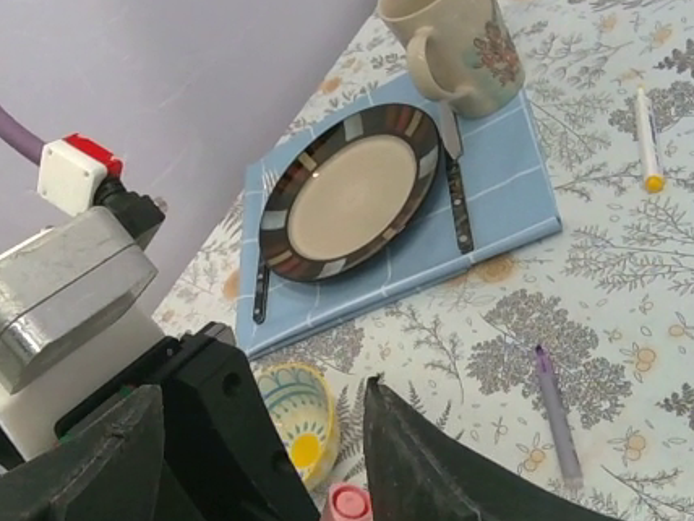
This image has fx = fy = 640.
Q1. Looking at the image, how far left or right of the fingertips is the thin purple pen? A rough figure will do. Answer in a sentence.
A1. It comes to 19 centimetres to the right.

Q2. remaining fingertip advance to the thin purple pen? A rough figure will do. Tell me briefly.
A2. Estimated 18 centimetres.

